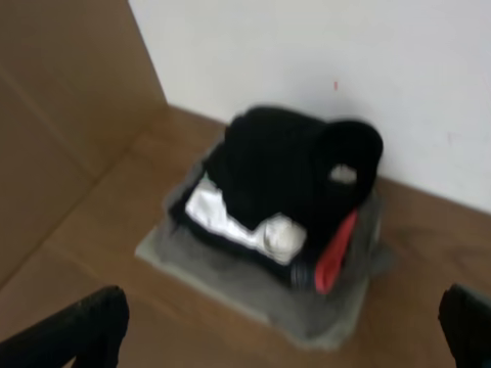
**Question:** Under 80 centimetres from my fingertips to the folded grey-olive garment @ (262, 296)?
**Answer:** Yep

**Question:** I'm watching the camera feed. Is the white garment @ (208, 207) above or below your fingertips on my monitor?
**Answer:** Above

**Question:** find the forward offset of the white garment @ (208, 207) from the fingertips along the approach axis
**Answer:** 32.9 centimetres

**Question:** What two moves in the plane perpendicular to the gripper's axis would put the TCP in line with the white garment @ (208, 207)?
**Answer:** Left by 10.9 centimetres; down by 15.9 centimetres

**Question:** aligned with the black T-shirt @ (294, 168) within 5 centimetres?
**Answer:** Nope

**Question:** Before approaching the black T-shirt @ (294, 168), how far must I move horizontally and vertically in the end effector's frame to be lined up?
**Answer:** Right by 1.0 centimetres; down by 10.3 centimetres

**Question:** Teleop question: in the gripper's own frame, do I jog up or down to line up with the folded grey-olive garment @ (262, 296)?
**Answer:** Down

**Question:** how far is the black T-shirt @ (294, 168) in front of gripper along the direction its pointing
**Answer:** 33.6 centimetres

